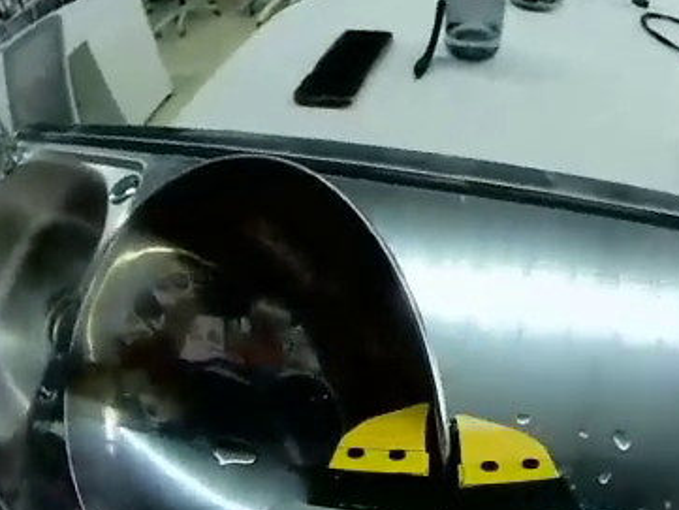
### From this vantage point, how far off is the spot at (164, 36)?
Close to 2618mm.

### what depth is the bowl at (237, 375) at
That's 186mm.

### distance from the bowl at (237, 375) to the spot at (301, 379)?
approx 35mm

